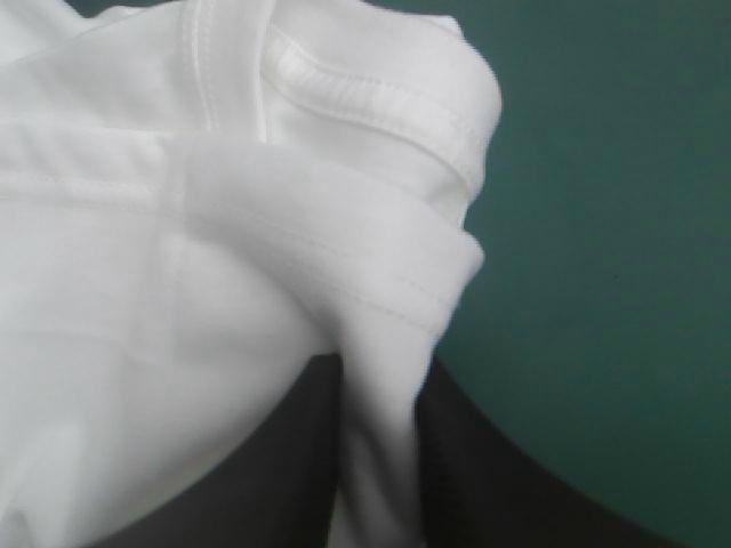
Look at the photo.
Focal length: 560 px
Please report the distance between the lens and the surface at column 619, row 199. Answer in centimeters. 20.2cm.
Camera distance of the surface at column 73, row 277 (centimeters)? 15.5cm.
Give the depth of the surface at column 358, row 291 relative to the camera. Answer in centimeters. 12.2cm.
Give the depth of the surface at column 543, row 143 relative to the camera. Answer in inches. 7.9in.
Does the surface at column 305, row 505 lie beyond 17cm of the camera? No.
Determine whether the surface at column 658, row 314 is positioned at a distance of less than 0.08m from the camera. No.
